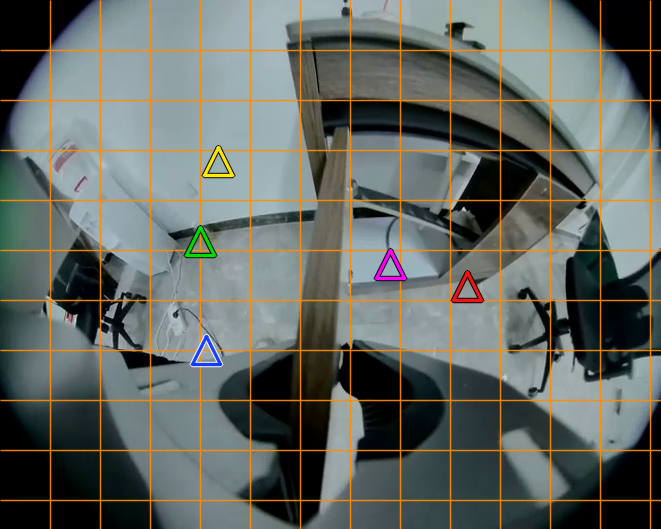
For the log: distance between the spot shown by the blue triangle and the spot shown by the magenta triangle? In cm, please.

96.6

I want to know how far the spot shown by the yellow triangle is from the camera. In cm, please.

53.5

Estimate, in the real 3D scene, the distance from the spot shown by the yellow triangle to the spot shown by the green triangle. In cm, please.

67.3

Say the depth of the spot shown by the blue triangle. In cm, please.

59.7

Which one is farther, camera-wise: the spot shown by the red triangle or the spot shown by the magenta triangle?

spot shown by the red triangle

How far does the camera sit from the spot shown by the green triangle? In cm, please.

93.1

